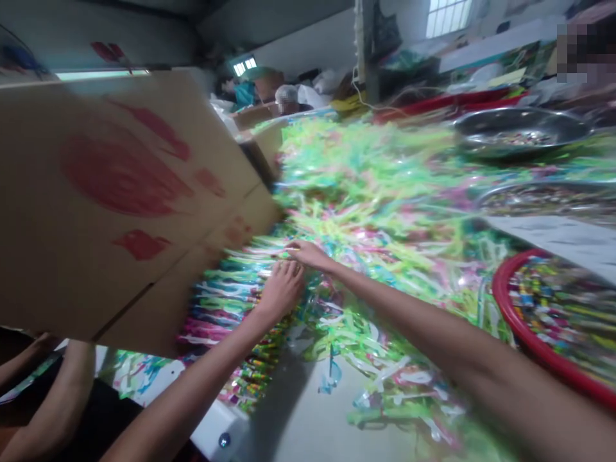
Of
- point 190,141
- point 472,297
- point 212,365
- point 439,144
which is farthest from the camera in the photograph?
point 439,144

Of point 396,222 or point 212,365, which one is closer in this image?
point 212,365

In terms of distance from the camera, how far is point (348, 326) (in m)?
0.437

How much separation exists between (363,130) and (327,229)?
1.954 feet

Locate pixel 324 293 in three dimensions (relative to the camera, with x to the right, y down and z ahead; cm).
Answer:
(4.0, 21.3, 52.6)

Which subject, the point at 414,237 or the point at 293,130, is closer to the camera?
the point at 414,237

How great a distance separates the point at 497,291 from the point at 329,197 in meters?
0.600

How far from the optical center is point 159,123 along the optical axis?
40.7cm

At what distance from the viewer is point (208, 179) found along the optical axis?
0.508m

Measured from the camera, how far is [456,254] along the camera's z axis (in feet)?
1.627

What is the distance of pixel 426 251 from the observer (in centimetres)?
54.9

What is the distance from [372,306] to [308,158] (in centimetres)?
76.9

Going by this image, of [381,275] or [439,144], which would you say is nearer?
[381,275]

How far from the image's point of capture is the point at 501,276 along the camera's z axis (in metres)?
0.390

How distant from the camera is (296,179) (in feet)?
2.695

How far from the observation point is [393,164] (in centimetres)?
79.2

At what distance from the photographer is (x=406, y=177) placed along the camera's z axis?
29.47 inches

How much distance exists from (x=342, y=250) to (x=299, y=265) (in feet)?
0.725

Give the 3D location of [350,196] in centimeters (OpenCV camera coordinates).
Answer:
(15.7, -16.9, 77.7)

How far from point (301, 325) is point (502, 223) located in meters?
0.565

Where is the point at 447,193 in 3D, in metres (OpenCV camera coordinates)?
(0.409, -0.147, 0.645)

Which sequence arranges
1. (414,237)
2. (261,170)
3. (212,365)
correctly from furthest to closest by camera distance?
(261,170), (414,237), (212,365)

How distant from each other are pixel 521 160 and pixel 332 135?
67.7 cm
